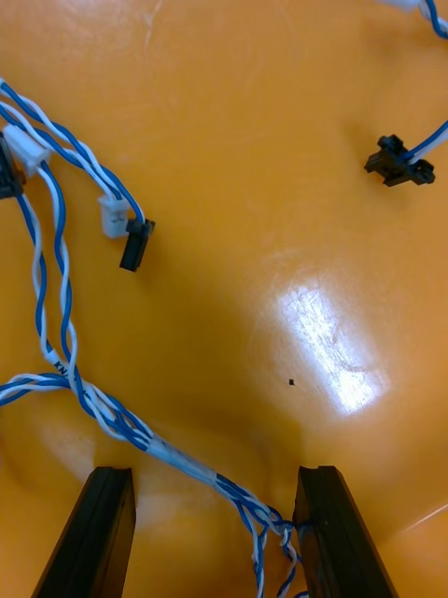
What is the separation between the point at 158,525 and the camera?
0.108 metres

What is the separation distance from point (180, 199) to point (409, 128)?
0.055m

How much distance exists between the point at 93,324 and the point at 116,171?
0.116ft

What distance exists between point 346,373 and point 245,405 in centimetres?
2.9

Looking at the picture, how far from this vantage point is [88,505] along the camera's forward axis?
85 millimetres

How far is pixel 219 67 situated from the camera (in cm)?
7.6

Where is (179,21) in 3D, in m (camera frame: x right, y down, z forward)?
(-0.007, -0.055, 0.072)

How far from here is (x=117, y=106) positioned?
75 mm

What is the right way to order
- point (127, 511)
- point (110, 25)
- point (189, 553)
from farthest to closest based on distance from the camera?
point (189, 553) > point (127, 511) > point (110, 25)

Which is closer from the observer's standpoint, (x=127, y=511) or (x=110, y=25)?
(x=110, y=25)

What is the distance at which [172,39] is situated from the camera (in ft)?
0.240

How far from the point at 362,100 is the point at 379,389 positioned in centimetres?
7.5

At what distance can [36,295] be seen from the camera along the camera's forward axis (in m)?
0.084

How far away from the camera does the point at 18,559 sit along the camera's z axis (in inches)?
4.13

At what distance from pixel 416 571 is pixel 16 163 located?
164 mm

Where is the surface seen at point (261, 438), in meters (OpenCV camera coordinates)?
(0.013, 0.039, 0.104)

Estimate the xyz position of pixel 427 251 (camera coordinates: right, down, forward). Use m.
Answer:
(0.054, -0.012, 0.094)

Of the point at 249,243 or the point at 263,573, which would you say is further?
the point at 263,573

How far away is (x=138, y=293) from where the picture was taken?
0.087m

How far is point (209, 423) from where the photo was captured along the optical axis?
0.100 m

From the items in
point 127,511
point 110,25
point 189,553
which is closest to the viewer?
point 110,25

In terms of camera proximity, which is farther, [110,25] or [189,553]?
[189,553]
